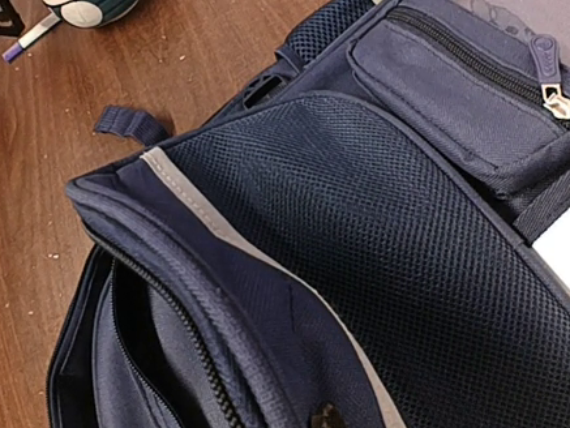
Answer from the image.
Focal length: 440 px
Q: Suppose someone rolled the zipper @ [519, 86] directly at the strap @ [140, 125]. Would it head toward the right or left of the photo?
A: Left.
Q: Compared with the right side of the image, does the left side show less or more of the zipper @ [519, 86]?
A: Less.
